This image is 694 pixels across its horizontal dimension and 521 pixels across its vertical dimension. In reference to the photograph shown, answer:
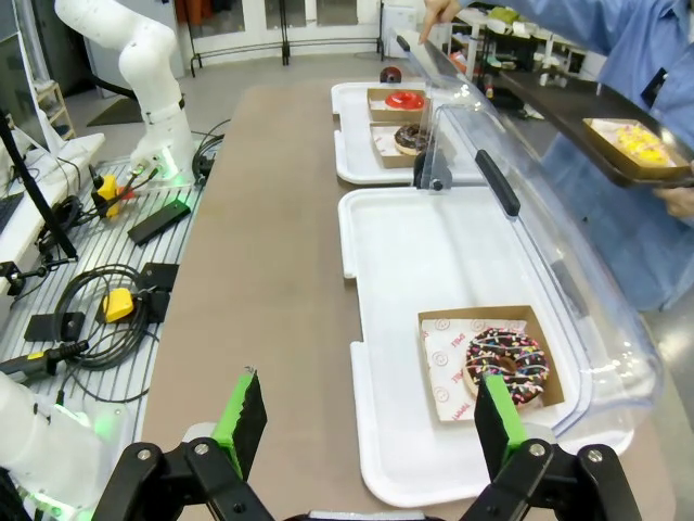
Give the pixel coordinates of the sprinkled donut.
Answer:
[506,366]

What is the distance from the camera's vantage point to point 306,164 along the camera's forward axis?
0.716 m

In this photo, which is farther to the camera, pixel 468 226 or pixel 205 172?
pixel 205 172

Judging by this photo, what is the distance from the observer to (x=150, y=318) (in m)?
0.645

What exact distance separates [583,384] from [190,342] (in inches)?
16.67

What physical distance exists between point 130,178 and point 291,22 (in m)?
3.726

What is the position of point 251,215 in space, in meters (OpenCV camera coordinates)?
(-0.155, -0.086, 0.616)

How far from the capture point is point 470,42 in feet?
9.598

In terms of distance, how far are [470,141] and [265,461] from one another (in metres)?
0.399

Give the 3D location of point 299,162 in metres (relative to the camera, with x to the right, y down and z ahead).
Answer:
(-0.090, -0.202, 0.720)

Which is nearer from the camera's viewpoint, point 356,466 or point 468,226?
point 356,466

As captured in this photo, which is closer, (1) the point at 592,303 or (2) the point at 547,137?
(1) the point at 592,303

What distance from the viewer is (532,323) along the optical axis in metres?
0.428

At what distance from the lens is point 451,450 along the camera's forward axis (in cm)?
35.3

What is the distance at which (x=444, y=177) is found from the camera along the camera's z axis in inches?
23.11

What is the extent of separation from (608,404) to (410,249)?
36.6 cm

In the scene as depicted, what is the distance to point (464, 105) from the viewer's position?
0.475 meters

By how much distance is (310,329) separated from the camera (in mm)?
467
